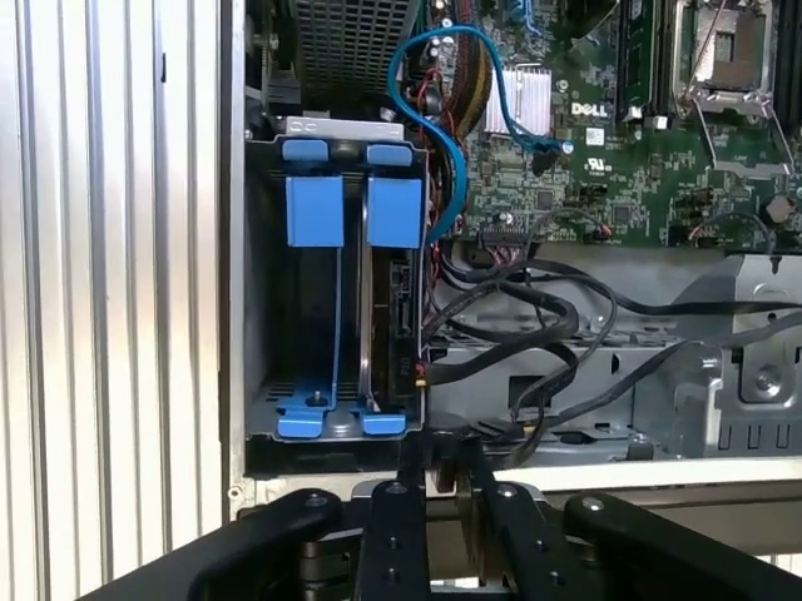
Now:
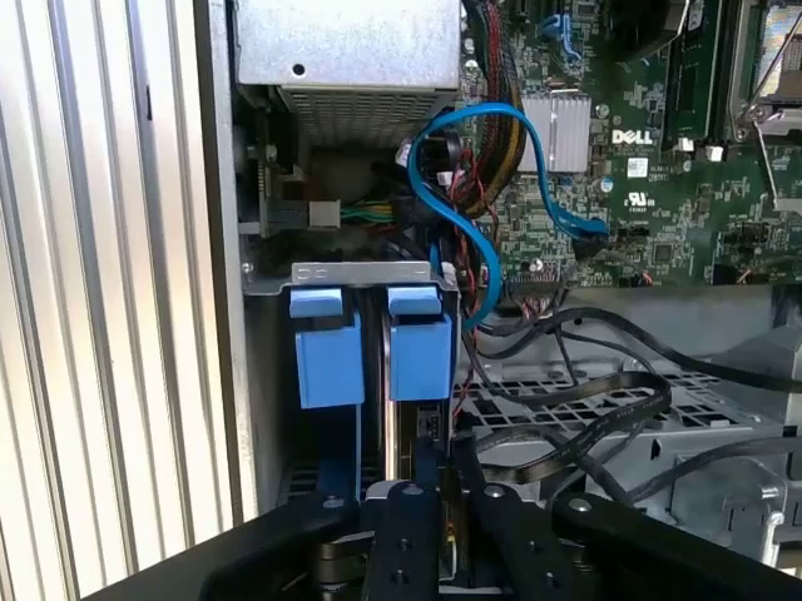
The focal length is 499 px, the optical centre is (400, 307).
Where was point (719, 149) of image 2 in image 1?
[664, 118]
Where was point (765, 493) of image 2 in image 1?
[705, 363]
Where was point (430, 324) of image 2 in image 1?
[403, 180]
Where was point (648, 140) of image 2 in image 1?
[603, 113]
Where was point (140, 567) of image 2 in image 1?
[117, 505]
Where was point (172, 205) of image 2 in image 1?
[178, 151]
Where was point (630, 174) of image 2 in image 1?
[589, 142]
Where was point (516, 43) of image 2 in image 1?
[487, 25]
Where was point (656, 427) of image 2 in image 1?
[615, 345]
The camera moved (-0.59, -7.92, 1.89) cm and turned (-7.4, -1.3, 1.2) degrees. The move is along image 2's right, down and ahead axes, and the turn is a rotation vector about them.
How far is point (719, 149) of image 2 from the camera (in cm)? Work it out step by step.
In image 1: (664, 118)
Lens distortion: small
Without the rotation = (664, 118) rotated by (7.4, 1.3, -1.2) degrees = (691, 31)
Shift in y = 31 - 149 = -118 px
Pixels from centre = 31 - 307 = -276 px
Depth = (focal length · move down - pixels from centre · move ahead) / shift = (499 · (-7.92) - (-276) · 1.89) / (-118) = (-3952.08 - (-521.64)) / (-118) = -3430.44 / (-118) = 29.1 cm
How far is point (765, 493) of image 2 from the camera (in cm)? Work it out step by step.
In image 1: (705, 363)
Lens distortion: small
Without the rotation = (705, 363) rotated by (7.4, 1.3, -1.2) degrees = (720, 292)
Shift in y = 292 - 493 = -201 px
Pixels from centre = 292 - 307 = -15 px
Depth = (focal length · move down - pixels from centre · move ahead) / shift = (499 · (-7.92) - (-15) · 1.89) / (-201) = (-3952.08 - (-28.35)) / (-201) = -3923.73 / (-201) = 19.5 cm
